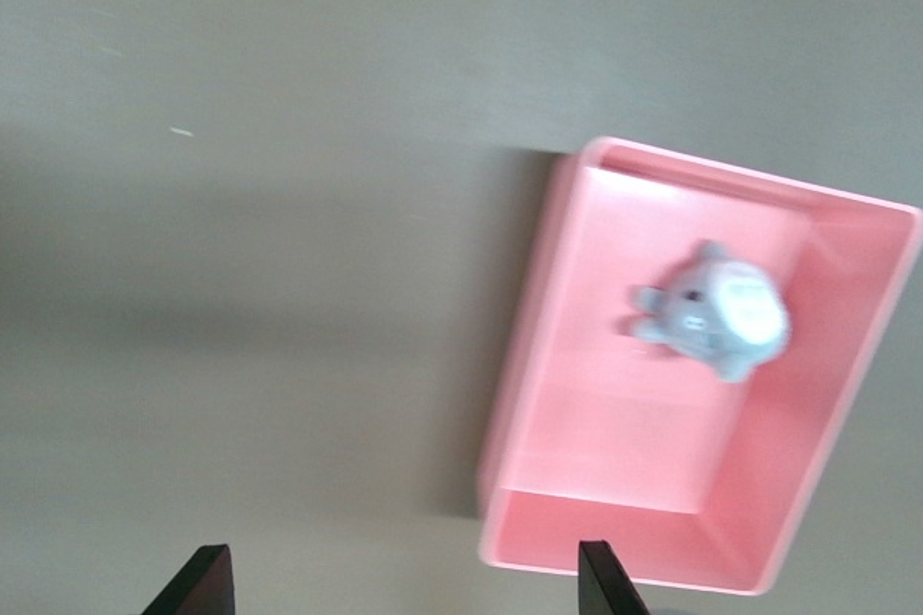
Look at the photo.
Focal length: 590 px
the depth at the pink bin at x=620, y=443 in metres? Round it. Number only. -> 0.54
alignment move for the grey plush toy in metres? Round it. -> 0.22 to the right, then 0.05 up
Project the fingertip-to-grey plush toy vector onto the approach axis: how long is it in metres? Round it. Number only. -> 0.27
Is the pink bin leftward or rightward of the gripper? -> right
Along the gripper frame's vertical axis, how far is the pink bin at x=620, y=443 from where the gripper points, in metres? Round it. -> 0.08 down
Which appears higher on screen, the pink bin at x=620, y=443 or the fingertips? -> the pink bin at x=620, y=443
